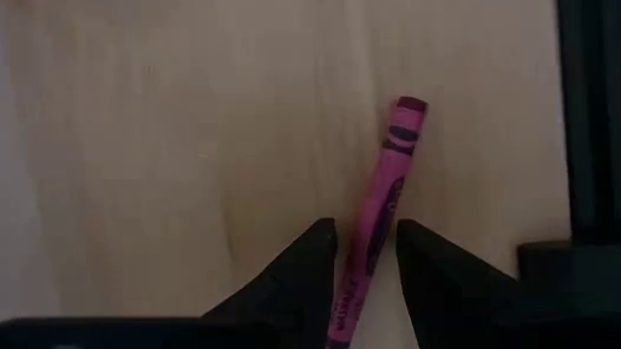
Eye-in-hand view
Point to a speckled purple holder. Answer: not found
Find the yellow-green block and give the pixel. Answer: not in the image
